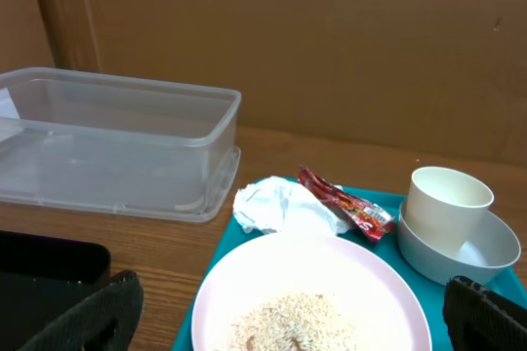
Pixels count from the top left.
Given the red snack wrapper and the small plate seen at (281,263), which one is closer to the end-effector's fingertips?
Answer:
the small plate
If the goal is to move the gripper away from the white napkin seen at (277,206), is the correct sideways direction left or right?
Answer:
right
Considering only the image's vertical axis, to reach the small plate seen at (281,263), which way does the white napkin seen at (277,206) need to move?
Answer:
down
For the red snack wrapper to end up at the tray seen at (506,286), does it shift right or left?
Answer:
right
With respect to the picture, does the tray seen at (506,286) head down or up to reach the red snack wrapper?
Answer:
up
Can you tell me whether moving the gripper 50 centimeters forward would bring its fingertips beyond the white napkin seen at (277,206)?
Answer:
yes
